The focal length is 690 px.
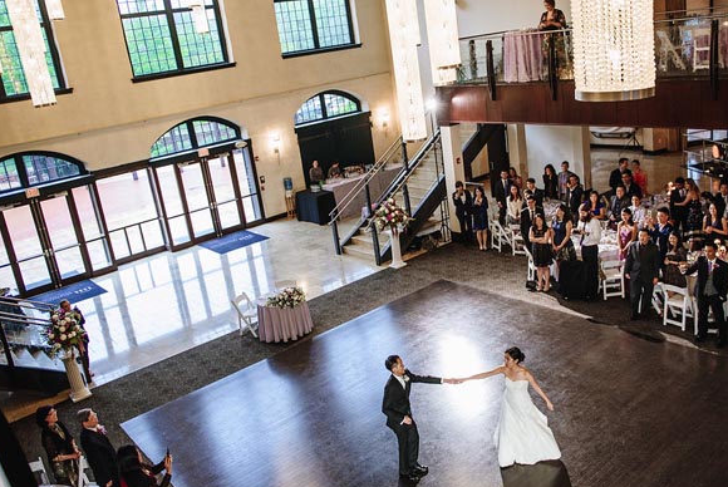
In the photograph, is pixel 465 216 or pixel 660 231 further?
pixel 465 216

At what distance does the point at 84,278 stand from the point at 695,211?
14.3 m

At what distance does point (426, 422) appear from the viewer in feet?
30.0

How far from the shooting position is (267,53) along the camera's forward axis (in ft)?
66.6

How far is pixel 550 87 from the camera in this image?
12858mm

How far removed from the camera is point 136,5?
18.2 metres

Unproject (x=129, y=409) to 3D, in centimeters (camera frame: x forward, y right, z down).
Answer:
(1083, -361, 256)

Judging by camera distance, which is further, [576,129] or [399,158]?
[399,158]

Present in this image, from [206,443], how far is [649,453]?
5.68 m

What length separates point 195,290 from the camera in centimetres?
1586

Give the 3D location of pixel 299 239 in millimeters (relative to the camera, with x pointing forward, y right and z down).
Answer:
(18881, -1755, -122)

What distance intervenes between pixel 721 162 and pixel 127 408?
44.8ft

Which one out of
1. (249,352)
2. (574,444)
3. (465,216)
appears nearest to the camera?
(574,444)

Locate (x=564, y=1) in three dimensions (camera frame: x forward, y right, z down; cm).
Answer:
(1644, 483, -583)

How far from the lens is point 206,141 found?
19884 millimetres

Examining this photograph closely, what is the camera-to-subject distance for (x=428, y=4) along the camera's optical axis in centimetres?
589

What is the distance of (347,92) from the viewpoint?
2238cm

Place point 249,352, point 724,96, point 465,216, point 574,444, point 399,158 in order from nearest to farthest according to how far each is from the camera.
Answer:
point 574,444 < point 724,96 < point 249,352 < point 465,216 < point 399,158

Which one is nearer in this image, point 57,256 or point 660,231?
point 660,231

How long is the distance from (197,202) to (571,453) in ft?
46.8

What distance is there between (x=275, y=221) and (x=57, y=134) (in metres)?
6.55

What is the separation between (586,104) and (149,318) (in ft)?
31.7

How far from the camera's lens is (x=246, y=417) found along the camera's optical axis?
32.9 feet
